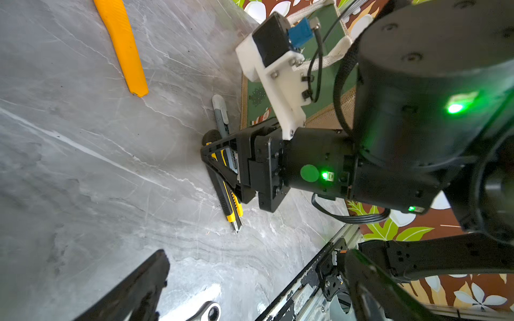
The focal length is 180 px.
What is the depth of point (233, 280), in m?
0.259
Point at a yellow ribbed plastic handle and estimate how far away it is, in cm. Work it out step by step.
Location: (136, 87)
Opposite edges: (115, 49), (134, 41)
Size in the image = √((134 − 115)² + (49 − 41)²) = 21 px
Actual size ≈ 2.8 cm
Depth = focal length × actual size / size in the image = 180 × 2.8 / 21 = 24.0 cm
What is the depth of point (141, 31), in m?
0.280
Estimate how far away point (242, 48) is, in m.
0.151
